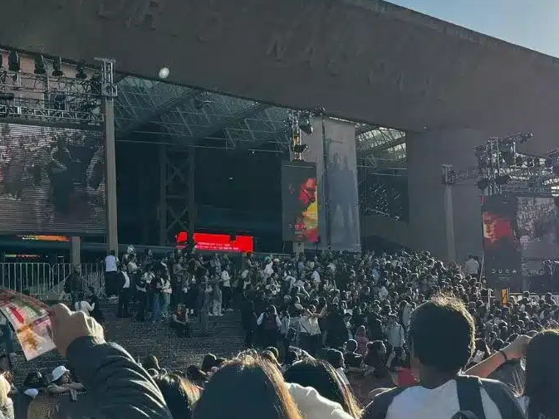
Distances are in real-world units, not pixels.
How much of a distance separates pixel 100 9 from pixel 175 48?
2.60 m

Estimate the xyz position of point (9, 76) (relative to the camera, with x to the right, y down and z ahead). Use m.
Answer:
(-6.31, -3.12, 23.01)

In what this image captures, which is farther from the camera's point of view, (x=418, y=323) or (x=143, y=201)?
(x=143, y=201)

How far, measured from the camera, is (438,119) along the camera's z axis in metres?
33.8

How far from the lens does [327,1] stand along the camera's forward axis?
94.9ft

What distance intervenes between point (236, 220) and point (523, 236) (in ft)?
44.8

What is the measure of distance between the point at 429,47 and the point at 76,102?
41.2 feet

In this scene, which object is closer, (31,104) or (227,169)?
(31,104)

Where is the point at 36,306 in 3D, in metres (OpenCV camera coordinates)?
(-0.65, 0.26, 2.61)

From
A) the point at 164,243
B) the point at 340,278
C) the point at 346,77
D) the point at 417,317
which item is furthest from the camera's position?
the point at 164,243

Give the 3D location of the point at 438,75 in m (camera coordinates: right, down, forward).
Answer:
(5.44, -4.56, 32.69)

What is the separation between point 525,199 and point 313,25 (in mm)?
8482

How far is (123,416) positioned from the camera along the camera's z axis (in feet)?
6.98

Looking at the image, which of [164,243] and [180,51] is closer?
[180,51]

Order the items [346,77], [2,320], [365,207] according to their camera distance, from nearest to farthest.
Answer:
[2,320], [346,77], [365,207]

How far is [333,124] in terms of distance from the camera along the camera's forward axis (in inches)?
1201

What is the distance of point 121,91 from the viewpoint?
105 ft

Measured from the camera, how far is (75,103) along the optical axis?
82.3 ft

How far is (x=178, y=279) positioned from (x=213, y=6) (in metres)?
9.45

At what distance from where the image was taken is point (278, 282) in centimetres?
2210

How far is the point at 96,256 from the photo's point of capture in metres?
32.7

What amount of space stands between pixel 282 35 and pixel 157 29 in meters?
4.15

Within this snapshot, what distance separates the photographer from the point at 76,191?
2517 centimetres
